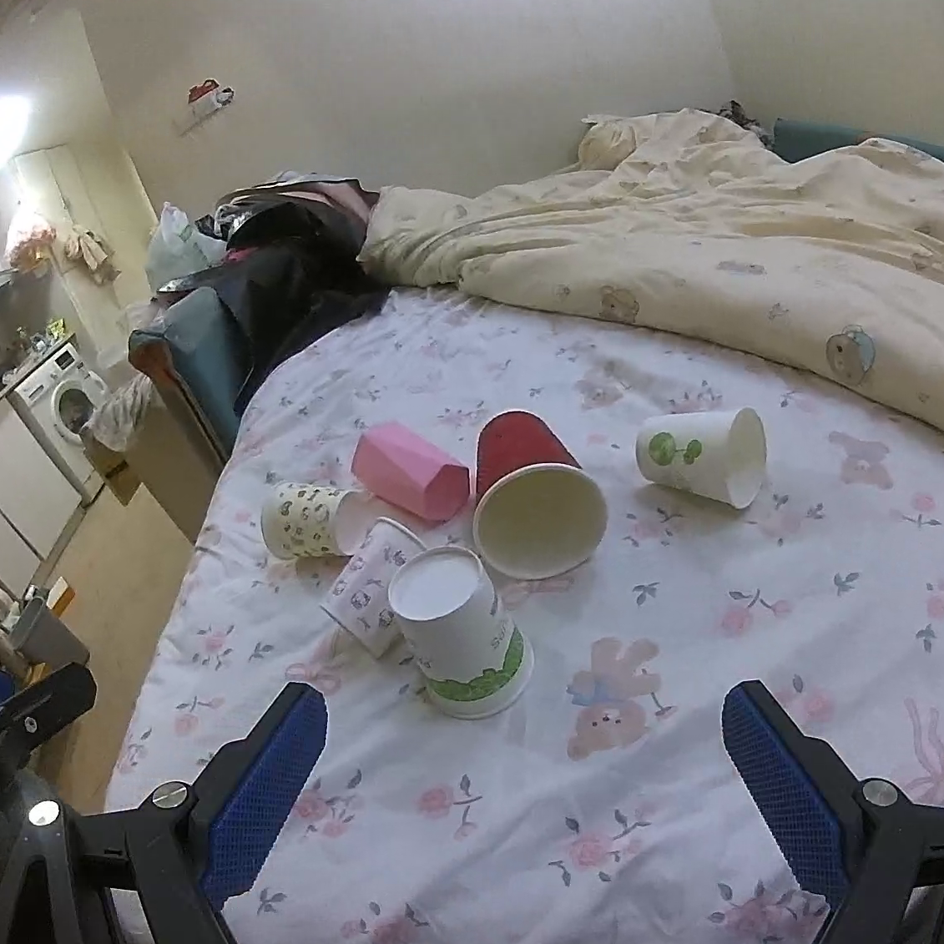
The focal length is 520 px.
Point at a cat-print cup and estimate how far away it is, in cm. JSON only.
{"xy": [371, 583], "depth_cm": 30.6}
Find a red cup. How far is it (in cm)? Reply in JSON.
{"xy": [531, 497], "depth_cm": 31.4}
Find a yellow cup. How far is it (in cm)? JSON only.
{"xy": [306, 519], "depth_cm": 37.8}
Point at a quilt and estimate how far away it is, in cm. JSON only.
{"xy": [838, 265], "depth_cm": 45.0}
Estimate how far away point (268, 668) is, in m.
0.338
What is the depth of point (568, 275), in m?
0.598
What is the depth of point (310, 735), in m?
0.103
